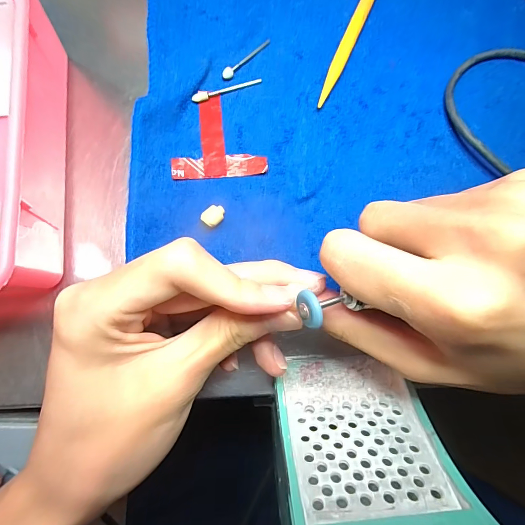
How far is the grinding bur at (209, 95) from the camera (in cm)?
22.3
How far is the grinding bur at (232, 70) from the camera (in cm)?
22.7
